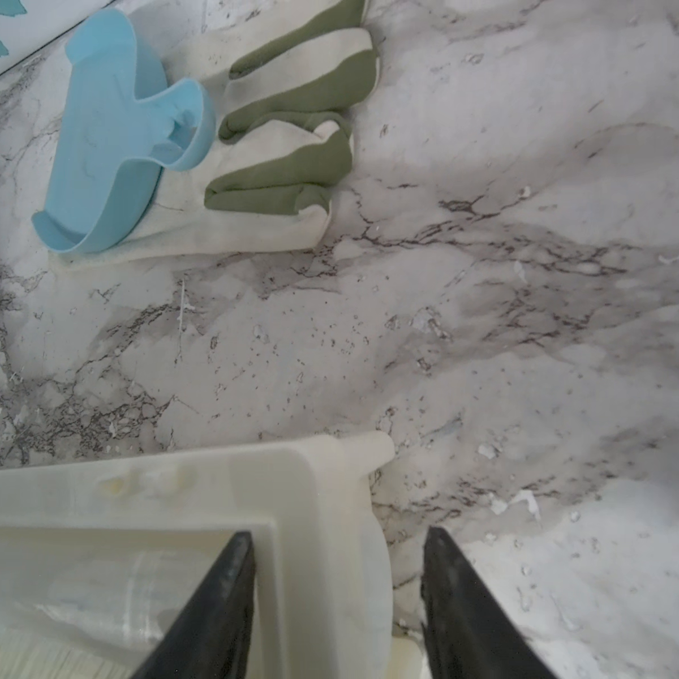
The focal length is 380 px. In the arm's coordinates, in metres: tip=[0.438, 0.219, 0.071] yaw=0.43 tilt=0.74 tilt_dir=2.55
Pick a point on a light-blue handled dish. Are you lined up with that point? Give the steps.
Light-blue handled dish: at (155, 111)
Where the gripper would land if lowered vertically: (332, 553)
Error right in the image ≈ -0.115 m
Error up in the image ≈ 0.169 m
Image right, in the arm's axes = (cos(yaw), sin(yaw)) = (cos(0.43), sin(0.43)) = (0.909, 0.417)
Image up, in the arm's axes = (-sin(yaw), cos(yaw)) = (-0.417, 0.909)
Move = error right × image right + error up × image up = -0.115 × (0.909, 0.417) + 0.169 × (-0.417, 0.909) = (-0.175, 0.106) m
New position = tip + move = (0.438, 0.219) + (-0.175, 0.106) = (0.263, 0.325) m
Length of the move = √((-0.175)² + 0.106²) = 0.205 m
Lined up (within 0.02 m)? 0.205 ≥ 0.02, so no
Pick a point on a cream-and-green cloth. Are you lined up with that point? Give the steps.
Cream-and-green cloth: at (284, 69)
Where the gripper would land if lowered vertically: (332, 553)
Error right in the image ≈ -0.055 m
Error up in the image ≈ 0.190 m
Image right, in the arm's axes = (cos(yaw), sin(yaw)) = (cos(0.43), sin(0.43)) = (0.909, 0.417)
Image up, in the arm's axes = (-sin(yaw), cos(yaw)) = (-0.417, 0.909)
Move = error right × image right + error up × image up = -0.055 × (0.909, 0.417) + 0.190 × (-0.417, 0.909) = (-0.129, 0.150) m
New position = tip + move = (0.438, 0.219) + (-0.129, 0.150) = (0.309, 0.369) m
Length of the move = √((-0.129)² + 0.150²) = 0.198 m
Lined up (within 0.02 m)? 0.198 ≥ 0.02, so no
